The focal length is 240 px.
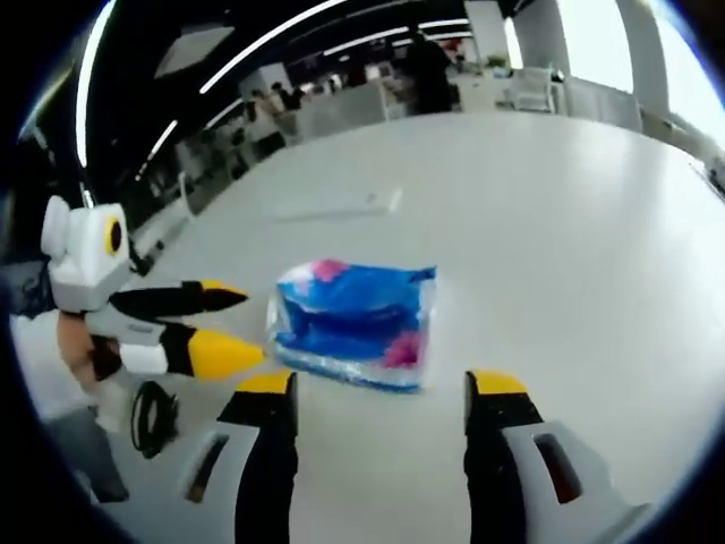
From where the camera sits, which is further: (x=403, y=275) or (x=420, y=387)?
(x=403, y=275)

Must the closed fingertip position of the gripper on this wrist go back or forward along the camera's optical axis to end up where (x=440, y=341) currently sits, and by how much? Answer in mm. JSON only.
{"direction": "forward", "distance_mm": 35}

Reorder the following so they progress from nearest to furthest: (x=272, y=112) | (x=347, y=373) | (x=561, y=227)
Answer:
(x=347, y=373) → (x=561, y=227) → (x=272, y=112)

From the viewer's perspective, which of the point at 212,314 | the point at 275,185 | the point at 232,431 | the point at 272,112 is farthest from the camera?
the point at 272,112

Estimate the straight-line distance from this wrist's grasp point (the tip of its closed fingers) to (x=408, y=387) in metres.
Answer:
0.030

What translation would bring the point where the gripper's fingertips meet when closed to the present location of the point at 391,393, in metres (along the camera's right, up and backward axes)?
(-0.001, -0.031, -0.018)

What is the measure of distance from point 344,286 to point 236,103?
438.4cm

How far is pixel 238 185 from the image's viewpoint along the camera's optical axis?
0.729 metres

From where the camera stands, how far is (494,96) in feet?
6.667

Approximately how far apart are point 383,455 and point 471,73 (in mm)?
4533

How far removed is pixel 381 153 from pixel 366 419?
1.602 ft

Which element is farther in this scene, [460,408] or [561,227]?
[561,227]

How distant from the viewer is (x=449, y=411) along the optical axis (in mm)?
125

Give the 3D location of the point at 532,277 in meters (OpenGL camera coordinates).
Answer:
(0.134, -0.010, -0.174)

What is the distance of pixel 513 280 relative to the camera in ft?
0.586

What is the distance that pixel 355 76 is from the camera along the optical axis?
2.459 metres

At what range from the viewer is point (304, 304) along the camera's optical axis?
190 millimetres

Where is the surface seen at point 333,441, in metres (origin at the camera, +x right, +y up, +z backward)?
(-0.028, -0.119, -0.128)

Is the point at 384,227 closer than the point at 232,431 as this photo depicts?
No

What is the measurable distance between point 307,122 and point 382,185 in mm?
825

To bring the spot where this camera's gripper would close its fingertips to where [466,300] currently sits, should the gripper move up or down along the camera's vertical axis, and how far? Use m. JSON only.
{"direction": "up", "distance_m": 0.027}

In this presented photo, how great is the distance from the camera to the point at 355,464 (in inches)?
4.47

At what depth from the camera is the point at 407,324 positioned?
16.3 centimetres

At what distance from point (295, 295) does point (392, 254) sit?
104mm

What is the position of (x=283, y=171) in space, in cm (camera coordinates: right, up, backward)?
(-26.6, 27.1, -62.1)

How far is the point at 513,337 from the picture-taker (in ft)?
0.479

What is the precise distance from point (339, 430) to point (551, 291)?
0.632ft
